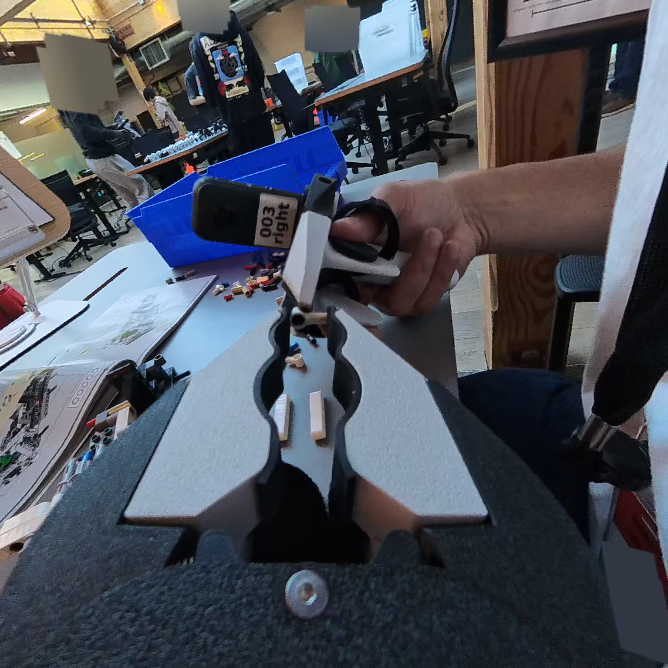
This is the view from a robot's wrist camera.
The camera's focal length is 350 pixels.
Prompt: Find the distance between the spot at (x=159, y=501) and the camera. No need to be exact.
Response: 0.06 m

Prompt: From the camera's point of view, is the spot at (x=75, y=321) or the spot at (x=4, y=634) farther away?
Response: The spot at (x=75, y=321)

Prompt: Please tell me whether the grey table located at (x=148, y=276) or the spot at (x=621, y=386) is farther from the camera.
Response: The grey table located at (x=148, y=276)

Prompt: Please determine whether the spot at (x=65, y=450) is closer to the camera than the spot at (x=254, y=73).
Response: Yes

